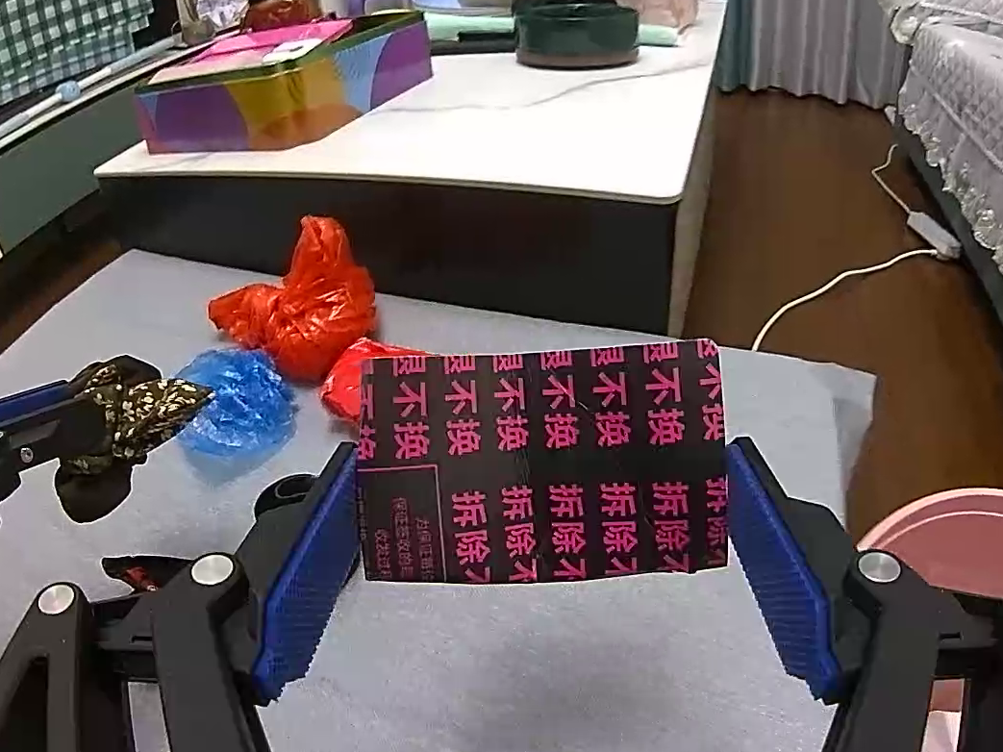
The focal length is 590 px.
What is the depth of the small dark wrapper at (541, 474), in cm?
11.9
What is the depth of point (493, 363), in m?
0.119
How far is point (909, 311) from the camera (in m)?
0.885
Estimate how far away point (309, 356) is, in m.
0.347
